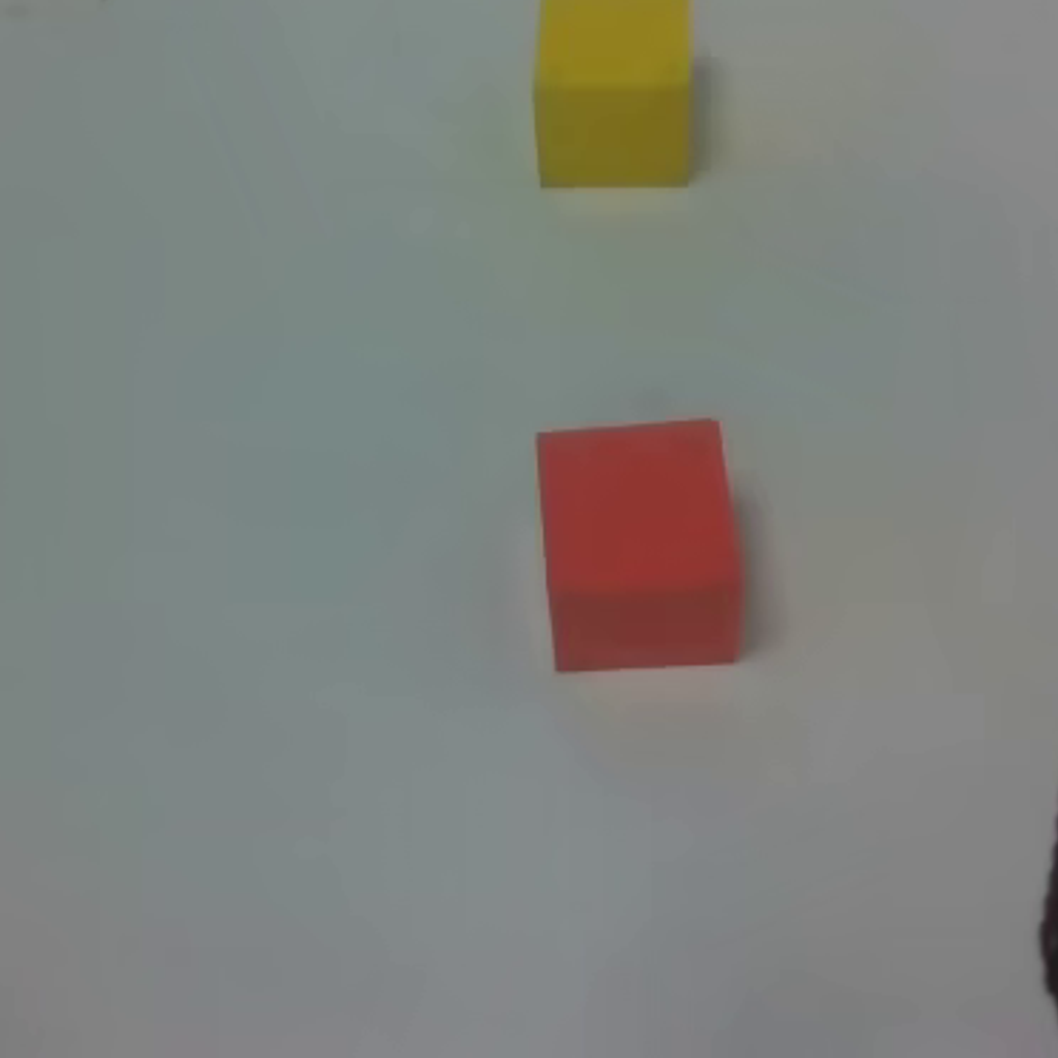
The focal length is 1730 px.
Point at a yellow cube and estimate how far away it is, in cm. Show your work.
Location: (618, 78)
Endpoints: (536, 82), (692, 82)
Apparent size = 692 - 536 = 156 px
Real size ~ 4.0 cm
Distance = focal length * real size / apparent size = 1730 * 4.0 / 156 = 44.4 cm
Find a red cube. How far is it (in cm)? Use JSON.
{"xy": [638, 541], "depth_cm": 36.6}
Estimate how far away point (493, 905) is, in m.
0.362
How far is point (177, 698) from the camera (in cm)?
40.0
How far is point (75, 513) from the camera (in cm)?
43.5
